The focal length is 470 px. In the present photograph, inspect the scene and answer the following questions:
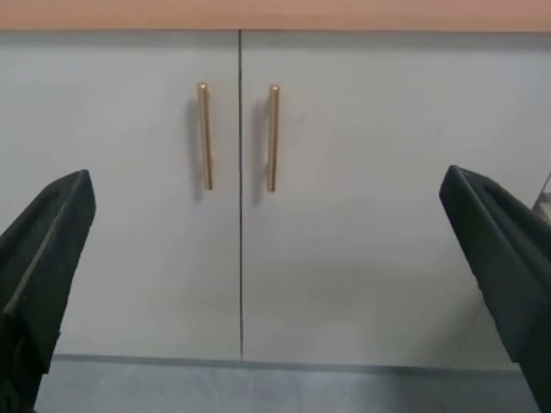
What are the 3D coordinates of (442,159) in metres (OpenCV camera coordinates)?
(0.213, -0.061, 0.622)

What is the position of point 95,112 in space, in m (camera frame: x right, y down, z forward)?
(-0.222, -0.114, 0.557)

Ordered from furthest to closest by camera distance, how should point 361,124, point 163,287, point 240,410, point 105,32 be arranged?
point 240,410, point 163,287, point 361,124, point 105,32

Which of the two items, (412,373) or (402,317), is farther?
(412,373)

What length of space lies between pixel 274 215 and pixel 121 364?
0.589 metres

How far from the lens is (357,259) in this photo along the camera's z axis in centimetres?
74.4

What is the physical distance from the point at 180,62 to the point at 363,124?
0.232 meters

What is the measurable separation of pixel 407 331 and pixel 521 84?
48.7 centimetres

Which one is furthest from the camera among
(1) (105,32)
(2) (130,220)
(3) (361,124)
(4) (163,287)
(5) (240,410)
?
(5) (240,410)

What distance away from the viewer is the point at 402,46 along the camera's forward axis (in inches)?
20.49

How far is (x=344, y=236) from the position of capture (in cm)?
71.0

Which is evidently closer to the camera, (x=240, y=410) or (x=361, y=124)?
(x=361, y=124)

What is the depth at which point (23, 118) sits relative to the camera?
1.825 feet

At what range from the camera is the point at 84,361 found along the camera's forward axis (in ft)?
3.317

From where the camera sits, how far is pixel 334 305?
2.687 ft

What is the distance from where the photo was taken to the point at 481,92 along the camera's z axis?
22.18 inches

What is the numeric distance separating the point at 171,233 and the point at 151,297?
158 millimetres

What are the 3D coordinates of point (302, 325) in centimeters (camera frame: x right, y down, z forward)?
(4.6, 21.8, 85.5)

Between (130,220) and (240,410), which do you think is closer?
(130,220)

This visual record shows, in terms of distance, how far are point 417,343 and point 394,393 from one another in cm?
17.3

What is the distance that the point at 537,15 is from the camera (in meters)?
0.512

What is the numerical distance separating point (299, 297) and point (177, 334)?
248 mm

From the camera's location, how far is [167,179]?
24.68 inches
